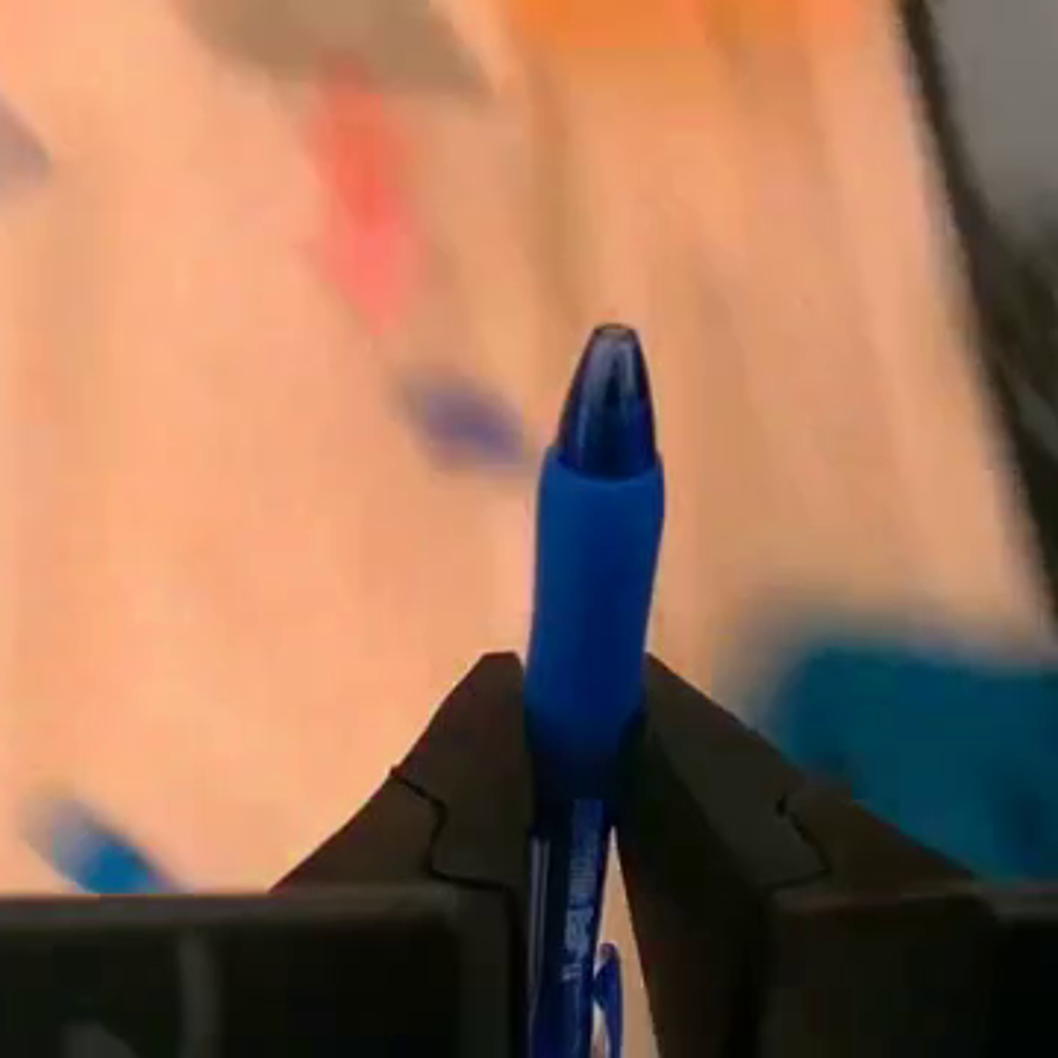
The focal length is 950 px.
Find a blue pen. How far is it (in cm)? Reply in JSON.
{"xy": [598, 504], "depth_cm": 7.8}
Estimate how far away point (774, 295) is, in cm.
42.4
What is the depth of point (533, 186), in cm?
43.6
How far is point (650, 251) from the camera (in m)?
0.428
